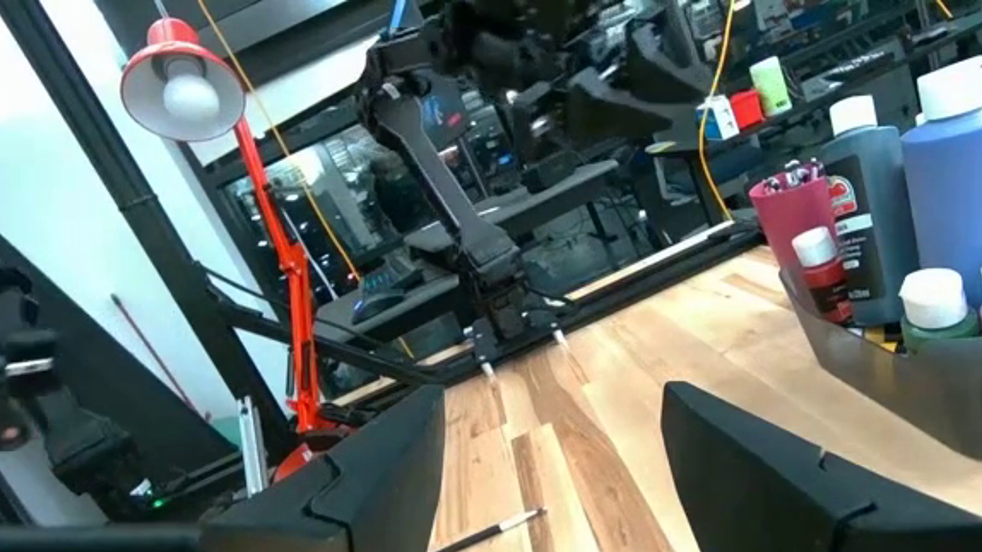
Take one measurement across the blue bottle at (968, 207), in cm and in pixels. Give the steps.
Actual span ~ 12.8 cm
Endpoints: (954, 66), (979, 306)
Apparent span = sqrt((979 - 954)**2 + (306 - 66)**2) = 241 px
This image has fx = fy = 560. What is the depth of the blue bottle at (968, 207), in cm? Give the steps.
Distance from the camera = focal length * actual span / apparent span = 560 * 12.8 / 241 = 29.7 cm
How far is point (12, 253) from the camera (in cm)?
276.1
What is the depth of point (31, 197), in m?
3.00
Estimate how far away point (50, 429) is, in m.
0.73
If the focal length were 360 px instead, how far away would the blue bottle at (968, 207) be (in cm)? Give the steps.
Distance from the camera = focal length * actual span / apparent span = 360 * 12.8 / 241 = 19.1 cm
